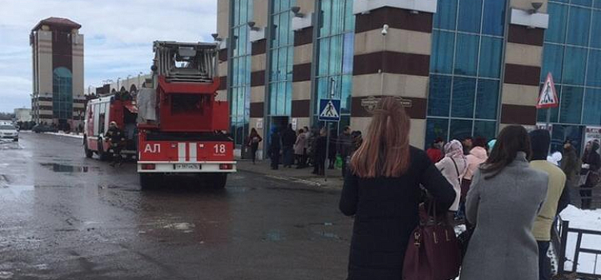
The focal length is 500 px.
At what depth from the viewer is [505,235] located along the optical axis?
3.02 metres

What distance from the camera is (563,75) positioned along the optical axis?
73.0 feet

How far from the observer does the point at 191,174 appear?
56.3ft

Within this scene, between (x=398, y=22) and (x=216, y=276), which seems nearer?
(x=216, y=276)

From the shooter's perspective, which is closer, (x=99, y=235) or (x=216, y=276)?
(x=216, y=276)

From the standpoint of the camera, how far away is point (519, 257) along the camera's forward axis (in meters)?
3.03

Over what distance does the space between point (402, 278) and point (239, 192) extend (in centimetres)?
1045

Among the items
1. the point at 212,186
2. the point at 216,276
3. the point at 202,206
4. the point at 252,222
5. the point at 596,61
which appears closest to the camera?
the point at 216,276

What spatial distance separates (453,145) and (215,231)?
14.1ft

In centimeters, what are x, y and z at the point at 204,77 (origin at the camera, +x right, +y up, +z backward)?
(-257, 169, -1347)

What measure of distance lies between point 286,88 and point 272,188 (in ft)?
35.3

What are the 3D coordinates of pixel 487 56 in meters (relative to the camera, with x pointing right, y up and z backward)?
(7.60, 3.40, -20.34)

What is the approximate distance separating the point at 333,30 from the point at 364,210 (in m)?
19.0

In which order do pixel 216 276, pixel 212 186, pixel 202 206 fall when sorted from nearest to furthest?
pixel 216 276, pixel 202 206, pixel 212 186

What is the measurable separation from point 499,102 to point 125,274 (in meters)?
18.4

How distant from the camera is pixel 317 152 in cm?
1775

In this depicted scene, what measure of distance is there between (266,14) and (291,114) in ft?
19.0

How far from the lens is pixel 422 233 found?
2.94 meters

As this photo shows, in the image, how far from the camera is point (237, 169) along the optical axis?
802 inches

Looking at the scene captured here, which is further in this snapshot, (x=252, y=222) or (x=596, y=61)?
(x=596, y=61)

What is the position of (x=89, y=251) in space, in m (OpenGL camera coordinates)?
(-2.85, -1.51, -6.76)

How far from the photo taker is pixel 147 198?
11.5 m

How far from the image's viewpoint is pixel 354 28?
19.7 m
